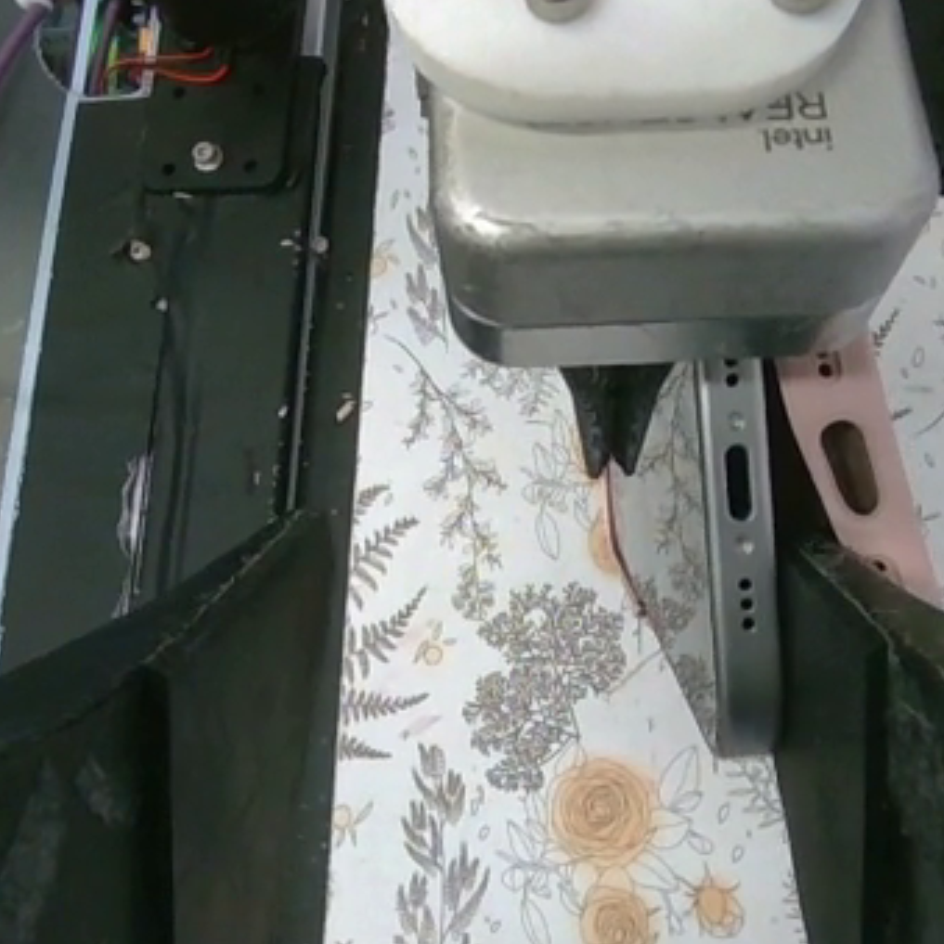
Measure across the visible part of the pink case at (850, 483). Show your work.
Real span ≈ 1.0 cm
Edges: (820, 492), (904, 469)
Span in the image = √((904 − 820)² + (492 − 469)²) = 87 px
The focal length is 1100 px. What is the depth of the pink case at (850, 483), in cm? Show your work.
Distance = focal length × real span ÷ span in the image = 1100 × 1.0 ÷ 87 = 12.6 cm
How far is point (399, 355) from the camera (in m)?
0.482
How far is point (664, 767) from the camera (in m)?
0.426
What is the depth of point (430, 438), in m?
0.471
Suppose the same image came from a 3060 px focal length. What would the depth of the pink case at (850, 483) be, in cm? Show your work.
Distance = focal length × real span ÷ span in the image = 3060 × 1.0 ÷ 87 = 35.2 cm
